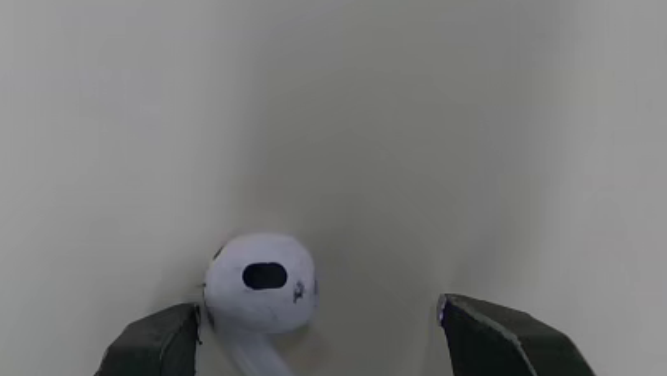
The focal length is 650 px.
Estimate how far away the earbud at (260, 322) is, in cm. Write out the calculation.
Real span ≈ 1.4 cm
Opposite edges: (207, 318), (299, 325)
Span in pixels = √((299 - 207)² + (325 - 318)²) = 92 px
Depth = focal length × real span / span in pixels = 650 × 1.4 / 92 = 9.9 cm
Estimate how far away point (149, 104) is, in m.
0.094
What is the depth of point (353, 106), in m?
0.096
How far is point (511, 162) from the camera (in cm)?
10.0
